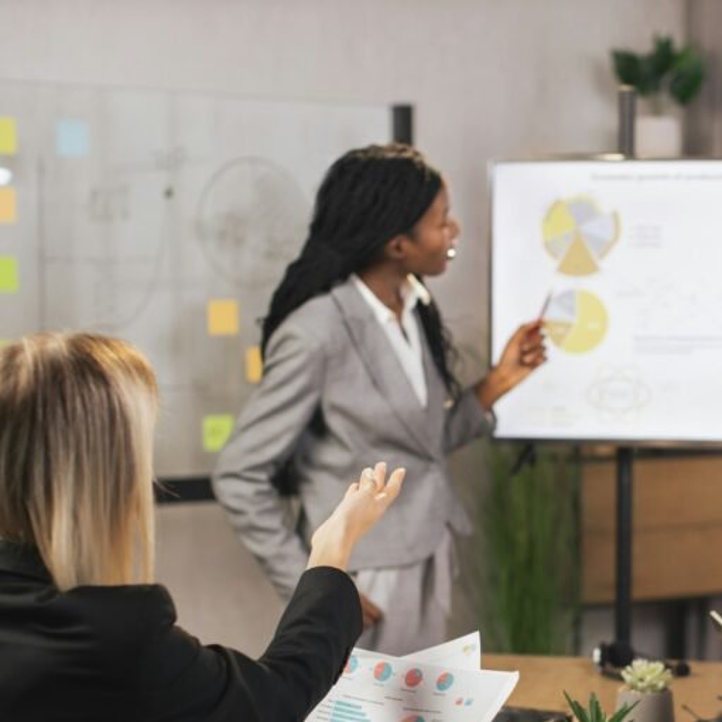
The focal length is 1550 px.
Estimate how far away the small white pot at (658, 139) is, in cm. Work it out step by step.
Edge pixels: (634, 136), (682, 136)
True size ≈ 16.3 cm
Apparent size = 682 - 634 = 48 px
Distance from the camera = focal length * true size / apparent size = 1550 * 16.3 / 48 = 526.4 cm
